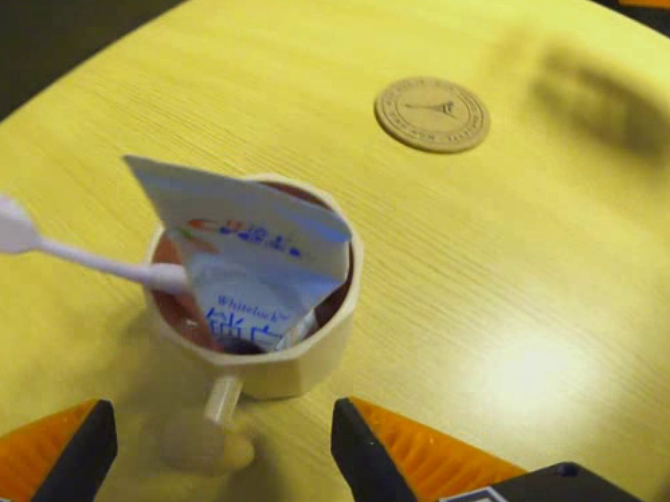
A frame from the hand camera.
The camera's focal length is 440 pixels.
What's the straight distance from the surface at column 159, row 146 over to the tabletop near column 575, row 290? Answer in a sentence.
Answer:
The segment joining the surface at column 159, row 146 and the tabletop near column 575, row 290 has a length of 0.323 metres.
Check whether the distance from the camera to the tabletop near column 575, row 290 is below 0.1 metres. Answer yes or no.
Answer:
no
camera to the surface at column 474, row 494 distance pls
Answer in a sentence.
Answer:
The depth of the surface at column 474, row 494 is 0.080 metres.
Which is the more faraway one, the surface at column 305, row 71 or the surface at column 159, row 146? Answer in a sentence.
Answer:
Of the pair the surface at column 305, row 71 and the surface at column 159, row 146, the one farther out is the surface at column 305, row 71.
Of the surface at column 549, row 234 and the surface at column 155, row 395, which lies nearer to the camera? Answer in a sentence.
Answer:
Depth-wise, of the surface at column 549, row 234 and the surface at column 155, row 395, the nearer is the surface at column 155, row 395.
camera to the surface at column 32, row 47 distance pls
Answer in a sentence.
Answer:
From the viewpoint of this photo, the surface at column 32, row 47 is 0.286 metres away.
